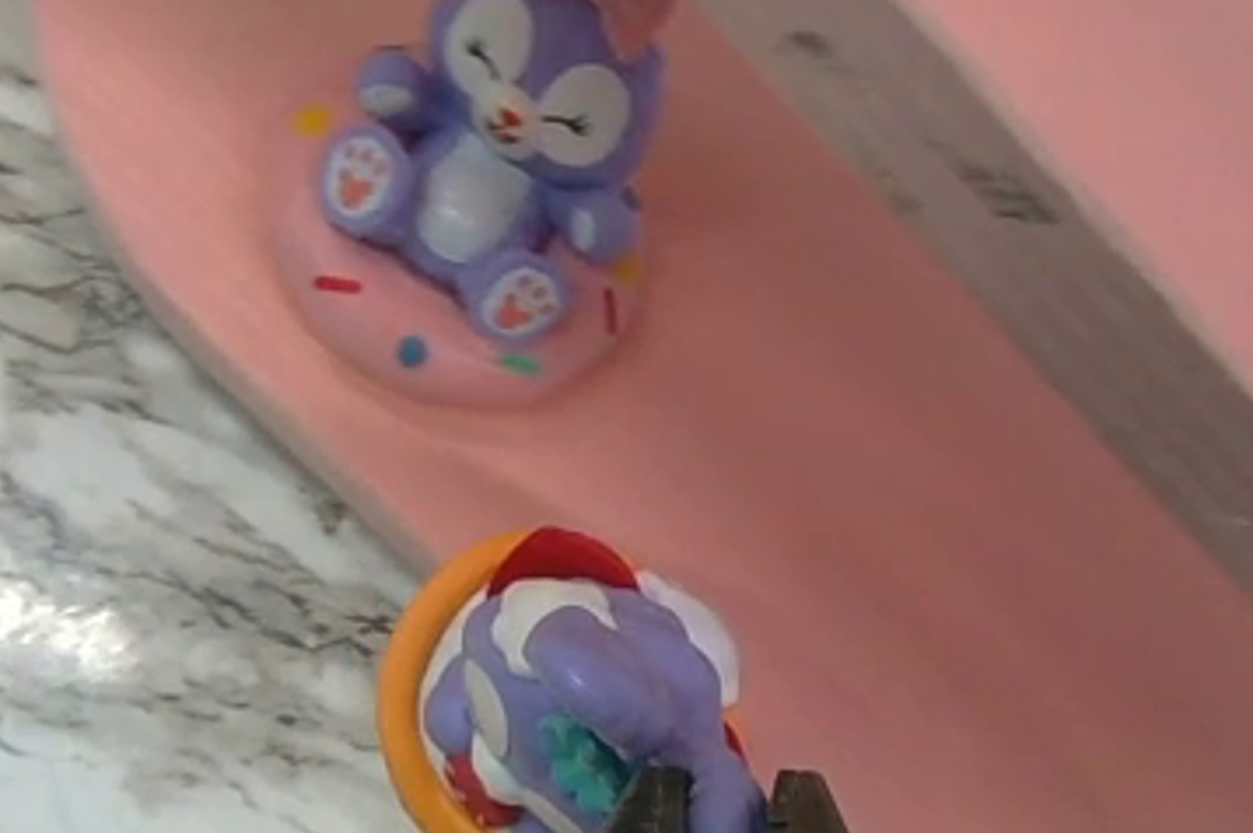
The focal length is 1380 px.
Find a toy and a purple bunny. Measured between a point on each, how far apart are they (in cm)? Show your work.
Toy: pixel (551, 670), depth: about 15.5 cm
Purple bunny: pixel (495, 152), depth: about 21.2 cm
Offset across the image: about 8.0 cm
Depth offset = 21.2 - 15.5 = 5.7 cm
Distance = sqrt(offset across the image^2 + depth offset^2) = sqrt(8.0^2 + 5.7^2) = 9.8 cm
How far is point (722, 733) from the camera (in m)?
0.16
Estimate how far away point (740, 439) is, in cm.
25.3
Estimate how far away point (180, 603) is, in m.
0.24
